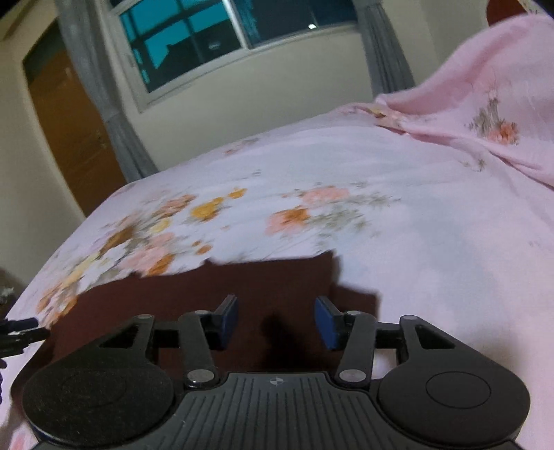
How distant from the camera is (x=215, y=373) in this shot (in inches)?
2.30

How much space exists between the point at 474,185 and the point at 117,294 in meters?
0.471

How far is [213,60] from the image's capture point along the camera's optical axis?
4.330 feet

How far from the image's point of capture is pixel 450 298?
0.150 meters

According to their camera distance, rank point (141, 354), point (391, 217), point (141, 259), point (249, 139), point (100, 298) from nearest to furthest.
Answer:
point (141, 354)
point (391, 217)
point (100, 298)
point (141, 259)
point (249, 139)

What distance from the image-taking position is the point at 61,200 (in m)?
1.824

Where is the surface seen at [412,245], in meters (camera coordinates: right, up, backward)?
(0.120, -0.004, -0.204)

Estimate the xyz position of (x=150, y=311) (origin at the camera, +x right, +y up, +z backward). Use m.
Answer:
(-0.135, -0.076, -0.248)

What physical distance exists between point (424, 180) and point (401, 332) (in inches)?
10.32

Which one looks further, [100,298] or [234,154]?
[234,154]

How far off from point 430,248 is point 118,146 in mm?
1908

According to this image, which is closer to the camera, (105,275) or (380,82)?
(105,275)

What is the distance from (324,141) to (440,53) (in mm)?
1386

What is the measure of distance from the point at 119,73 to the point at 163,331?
2.067m

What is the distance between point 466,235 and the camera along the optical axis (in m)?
0.185

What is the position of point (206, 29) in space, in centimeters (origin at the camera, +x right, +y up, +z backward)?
(-45.2, 139.1, -122.2)

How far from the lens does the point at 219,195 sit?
48.0cm

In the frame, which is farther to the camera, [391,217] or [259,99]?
[259,99]

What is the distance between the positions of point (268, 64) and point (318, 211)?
1.448 m

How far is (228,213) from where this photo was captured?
1.299 feet

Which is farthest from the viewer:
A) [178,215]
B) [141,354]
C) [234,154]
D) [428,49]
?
[428,49]

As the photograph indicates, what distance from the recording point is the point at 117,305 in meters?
0.276

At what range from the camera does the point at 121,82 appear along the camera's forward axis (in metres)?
1.358
